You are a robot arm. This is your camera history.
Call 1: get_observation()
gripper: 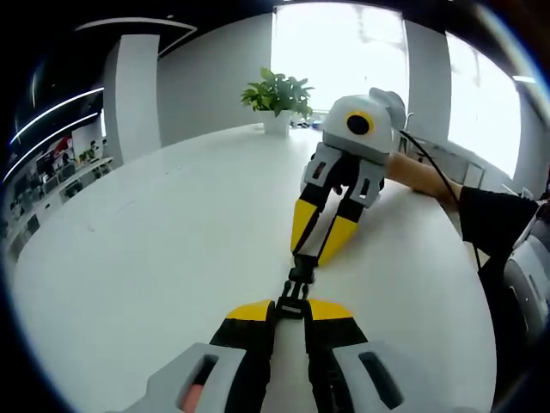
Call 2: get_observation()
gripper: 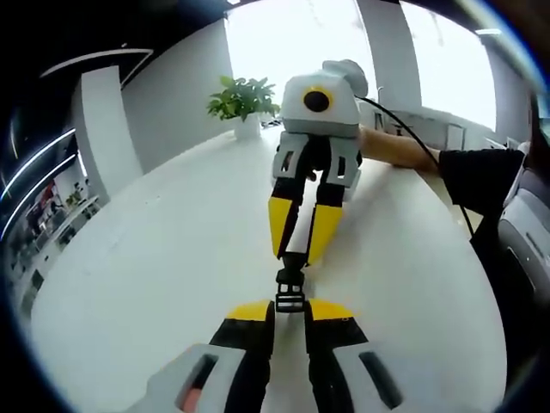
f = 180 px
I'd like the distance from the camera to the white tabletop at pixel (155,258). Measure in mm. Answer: 203
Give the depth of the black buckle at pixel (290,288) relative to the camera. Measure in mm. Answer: 127
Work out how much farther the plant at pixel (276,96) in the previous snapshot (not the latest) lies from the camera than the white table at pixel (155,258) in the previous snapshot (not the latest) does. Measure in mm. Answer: 585
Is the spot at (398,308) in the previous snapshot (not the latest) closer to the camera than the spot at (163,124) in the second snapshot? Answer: Yes.
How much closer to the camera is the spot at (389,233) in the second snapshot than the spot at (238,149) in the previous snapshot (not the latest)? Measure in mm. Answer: 382
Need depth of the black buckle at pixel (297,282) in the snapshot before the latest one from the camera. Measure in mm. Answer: 138
